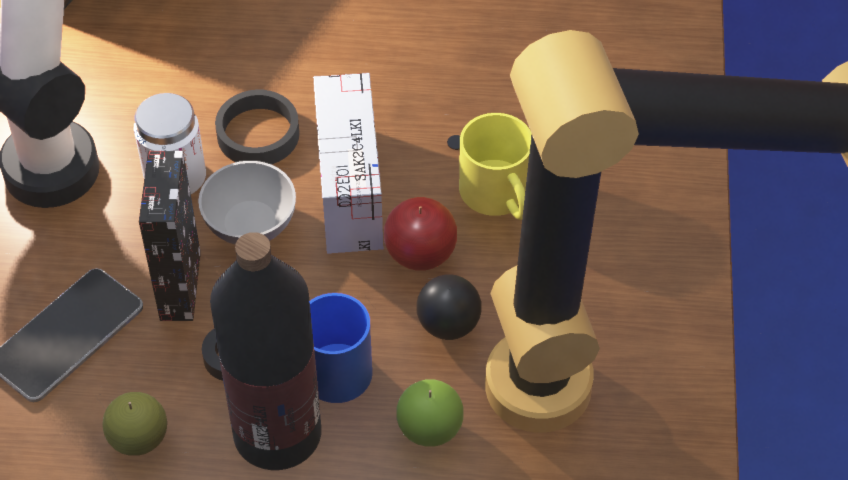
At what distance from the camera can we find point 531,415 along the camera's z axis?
1769mm

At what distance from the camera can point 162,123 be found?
6.213 ft

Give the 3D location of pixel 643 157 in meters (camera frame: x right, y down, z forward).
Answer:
(0.243, -0.091, 2.003)

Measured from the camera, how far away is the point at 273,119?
80.20 inches

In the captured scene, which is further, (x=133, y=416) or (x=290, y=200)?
(x=290, y=200)

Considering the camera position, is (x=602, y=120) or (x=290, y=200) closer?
(x=602, y=120)

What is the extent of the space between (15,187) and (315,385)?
17.81 inches

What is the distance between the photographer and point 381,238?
191.2cm

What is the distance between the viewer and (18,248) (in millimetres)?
1931

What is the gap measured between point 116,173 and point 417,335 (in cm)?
39.5

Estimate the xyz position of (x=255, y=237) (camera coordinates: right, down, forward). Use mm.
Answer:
(-145, -2, 1552)

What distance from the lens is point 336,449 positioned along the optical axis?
178.4 cm

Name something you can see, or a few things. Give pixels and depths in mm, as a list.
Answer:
- ball (449, 307): 1811 mm

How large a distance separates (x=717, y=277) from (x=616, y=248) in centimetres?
11.1

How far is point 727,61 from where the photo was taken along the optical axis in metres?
2.962

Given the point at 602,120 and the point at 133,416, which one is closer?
the point at 602,120

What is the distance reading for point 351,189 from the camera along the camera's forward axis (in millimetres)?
1853

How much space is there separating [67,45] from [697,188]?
74.5 cm
